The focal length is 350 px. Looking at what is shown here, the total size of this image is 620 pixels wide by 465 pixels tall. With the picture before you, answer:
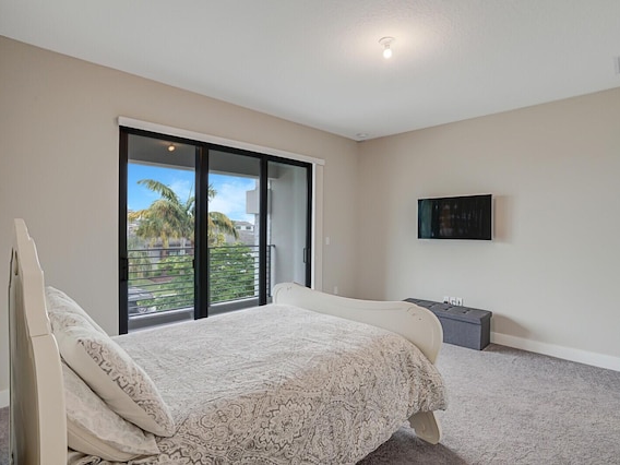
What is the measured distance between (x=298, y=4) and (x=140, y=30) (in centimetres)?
112

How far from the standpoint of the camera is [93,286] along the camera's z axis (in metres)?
2.86

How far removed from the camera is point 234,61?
2795mm

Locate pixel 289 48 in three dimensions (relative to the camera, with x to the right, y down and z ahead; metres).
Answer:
(-0.15, -1.35, 2.57)

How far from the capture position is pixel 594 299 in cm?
338

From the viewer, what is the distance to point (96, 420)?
0.99 m

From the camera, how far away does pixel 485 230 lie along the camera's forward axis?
3.97 meters

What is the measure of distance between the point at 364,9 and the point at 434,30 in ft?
1.78

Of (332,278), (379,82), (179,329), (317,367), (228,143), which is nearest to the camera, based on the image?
(317,367)

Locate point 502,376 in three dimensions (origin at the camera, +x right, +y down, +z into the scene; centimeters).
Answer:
(172, 128, 312)

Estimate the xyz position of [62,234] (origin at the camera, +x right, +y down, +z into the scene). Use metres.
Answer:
(-1.91, 0.01, 2.71)

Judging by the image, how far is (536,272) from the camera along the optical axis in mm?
3723

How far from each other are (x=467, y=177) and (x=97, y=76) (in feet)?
12.9

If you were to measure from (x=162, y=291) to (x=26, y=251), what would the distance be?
8.43 feet

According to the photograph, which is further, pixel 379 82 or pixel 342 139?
pixel 342 139

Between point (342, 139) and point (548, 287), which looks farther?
point (342, 139)

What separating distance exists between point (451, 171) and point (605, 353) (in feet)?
7.92

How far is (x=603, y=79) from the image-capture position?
3059 millimetres

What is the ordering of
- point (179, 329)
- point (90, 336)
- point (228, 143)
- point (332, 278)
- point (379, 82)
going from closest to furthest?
point (90, 336)
point (179, 329)
point (379, 82)
point (228, 143)
point (332, 278)

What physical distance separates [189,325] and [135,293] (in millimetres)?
1318

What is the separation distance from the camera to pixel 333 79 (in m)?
3.11

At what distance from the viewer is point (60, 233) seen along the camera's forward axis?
8.85 ft

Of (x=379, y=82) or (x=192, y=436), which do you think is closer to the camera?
(x=192, y=436)
